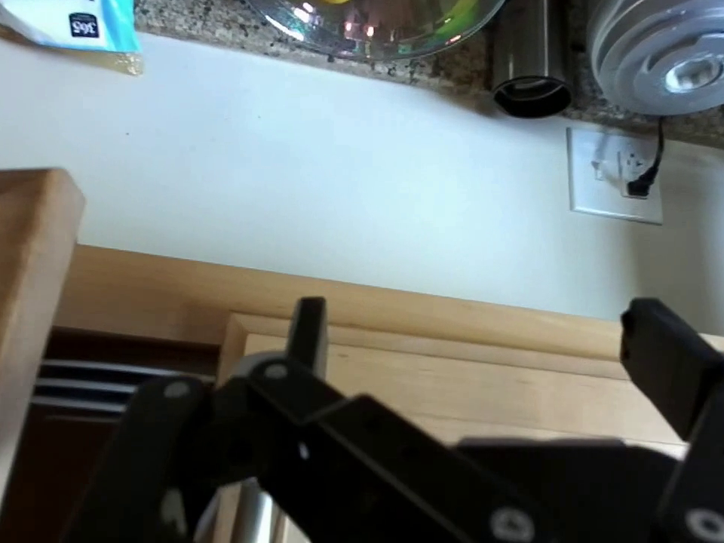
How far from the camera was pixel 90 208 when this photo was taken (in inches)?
24.71

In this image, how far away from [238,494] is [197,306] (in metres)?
0.094

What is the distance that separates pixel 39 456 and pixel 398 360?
18.2 cm

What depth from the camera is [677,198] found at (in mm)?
732

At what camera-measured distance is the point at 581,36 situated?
2.131ft

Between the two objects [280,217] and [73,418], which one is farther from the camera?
[280,217]

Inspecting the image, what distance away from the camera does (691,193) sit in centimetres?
73.7

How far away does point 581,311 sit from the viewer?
67.6cm

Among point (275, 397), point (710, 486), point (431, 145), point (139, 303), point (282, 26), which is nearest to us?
point (710, 486)

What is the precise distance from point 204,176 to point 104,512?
61.1 centimetres

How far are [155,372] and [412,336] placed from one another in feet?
0.399

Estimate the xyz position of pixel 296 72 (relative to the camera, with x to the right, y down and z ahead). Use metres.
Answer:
(-0.082, -0.252, 0.703)

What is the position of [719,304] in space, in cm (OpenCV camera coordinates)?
(46.1, 4.2, 70.4)

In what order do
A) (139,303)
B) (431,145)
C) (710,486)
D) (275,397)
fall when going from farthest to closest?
(431,145), (139,303), (275,397), (710,486)

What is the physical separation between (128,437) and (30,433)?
0.736 ft

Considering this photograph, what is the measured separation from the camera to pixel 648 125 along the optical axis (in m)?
0.730

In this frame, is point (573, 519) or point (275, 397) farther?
point (275, 397)

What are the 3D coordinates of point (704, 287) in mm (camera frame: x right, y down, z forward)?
(444, 21, 708)

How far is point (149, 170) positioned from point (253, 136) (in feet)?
0.415

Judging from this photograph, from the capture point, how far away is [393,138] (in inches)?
27.56

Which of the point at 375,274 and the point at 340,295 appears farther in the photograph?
the point at 375,274

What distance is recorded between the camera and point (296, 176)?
670mm

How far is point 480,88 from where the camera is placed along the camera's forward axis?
2.353 feet
